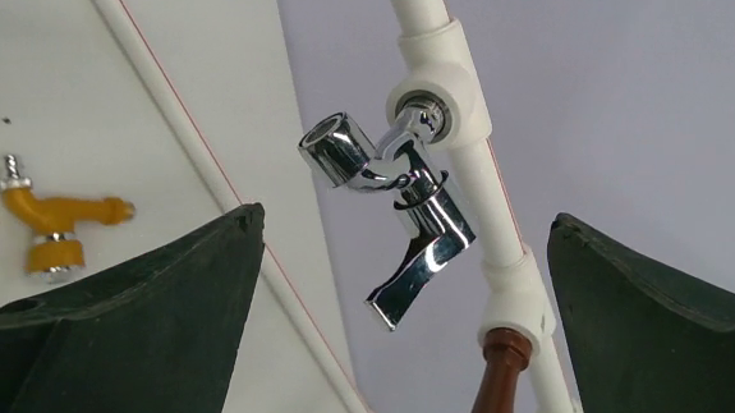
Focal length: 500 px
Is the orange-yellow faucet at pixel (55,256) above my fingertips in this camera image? No.
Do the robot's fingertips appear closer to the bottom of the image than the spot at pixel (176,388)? No.
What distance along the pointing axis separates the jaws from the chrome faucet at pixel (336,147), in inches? 1 in from the fingertips.
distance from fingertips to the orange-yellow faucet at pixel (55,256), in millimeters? My estimate: 380 mm.
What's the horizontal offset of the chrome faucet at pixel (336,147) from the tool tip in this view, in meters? Maybe 0.02 m to the left.
